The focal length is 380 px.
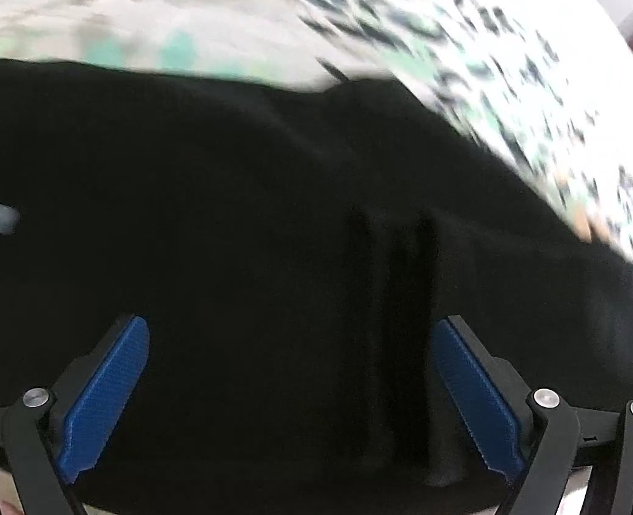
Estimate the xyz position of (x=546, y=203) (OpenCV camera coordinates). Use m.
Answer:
(0.170, -0.034, 0.240)

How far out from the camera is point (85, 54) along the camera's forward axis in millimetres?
187

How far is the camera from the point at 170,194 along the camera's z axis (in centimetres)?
16.1

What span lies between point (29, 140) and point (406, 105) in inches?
8.66

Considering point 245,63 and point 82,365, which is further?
point 245,63

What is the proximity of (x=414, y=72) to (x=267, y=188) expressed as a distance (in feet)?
0.660

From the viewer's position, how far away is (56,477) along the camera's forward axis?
1.82 inches

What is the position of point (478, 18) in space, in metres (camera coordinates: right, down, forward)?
(0.220, -0.301, 0.390)

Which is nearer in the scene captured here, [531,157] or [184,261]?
[184,261]

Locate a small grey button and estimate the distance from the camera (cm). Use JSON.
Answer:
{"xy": [0, 216], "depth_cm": 12.8}

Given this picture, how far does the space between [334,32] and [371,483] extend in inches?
12.49

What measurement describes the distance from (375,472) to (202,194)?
5.93 inches

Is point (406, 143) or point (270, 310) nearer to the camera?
point (270, 310)

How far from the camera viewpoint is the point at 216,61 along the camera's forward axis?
0.724ft

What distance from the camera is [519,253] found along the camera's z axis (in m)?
0.218

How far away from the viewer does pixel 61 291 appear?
0.426 feet

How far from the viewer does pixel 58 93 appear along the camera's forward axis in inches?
6.18

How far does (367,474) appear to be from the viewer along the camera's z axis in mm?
151
